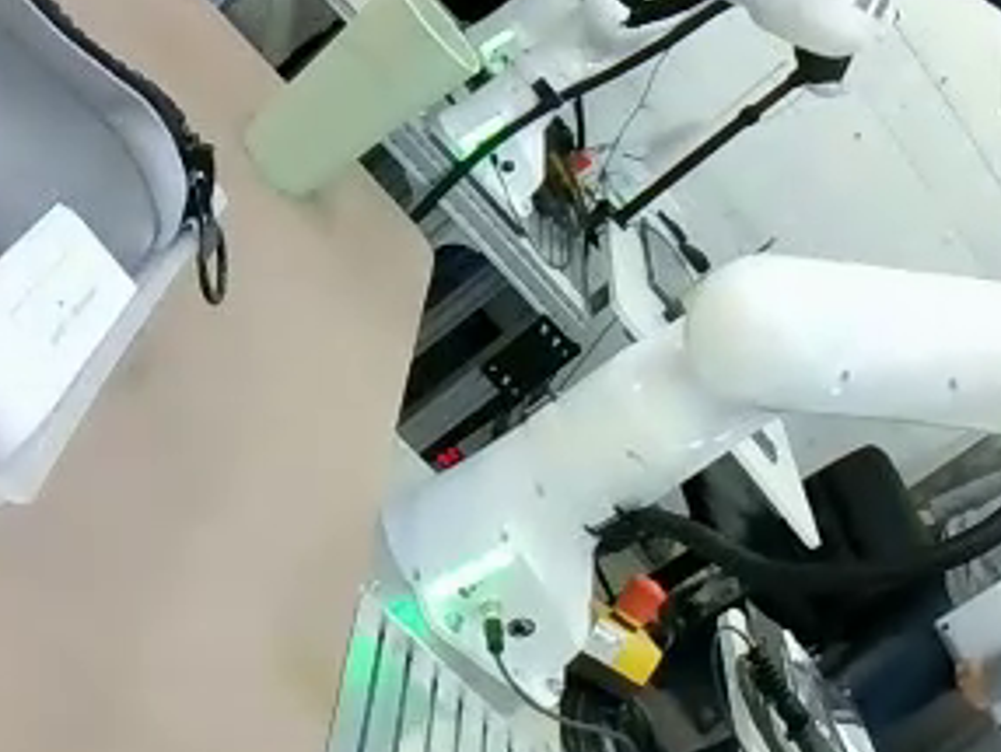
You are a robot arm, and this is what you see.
A ruler laid along the cup at (400, 57) would read about 17 cm.
Relative to the camera, the cup at (400, 57) sits at a depth of 83 cm.
